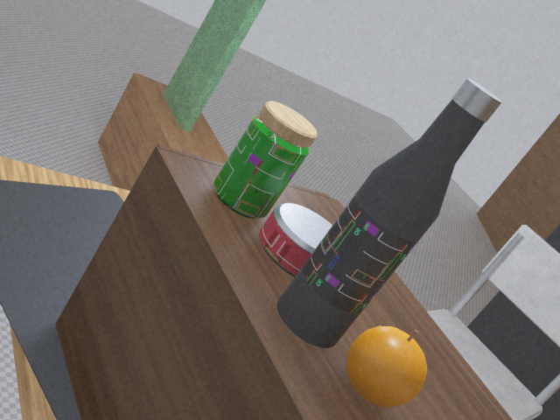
Prompt: What's the z-distance of the bottle near 381,223 from the camera? No need to be exact.
Response: 481 millimeters

Prompt: Could you estimate how far the jar near 264,160 is from the camera? No need to be exact.
Response: 614 millimeters

Prompt: From where this photo was taken, how far away is the point at 159,224? No need to be exact.
Response: 632 millimeters

Prompt: At what distance from the camera does the point at 46,25 appear? No need to be exact.
Response: 3675 millimeters

Prompt: Could you figure out which of the point at 80,253 and the point at 461,96 is farther away?
Response: The point at 80,253

Prompt: Quick check: how far is the jar near 264,160 from the point at 46,25? No need to be exact.
Response: 3458 millimeters

Prompt: Less than 300 millimeters between the lens and the point at 164,401?
Response: No

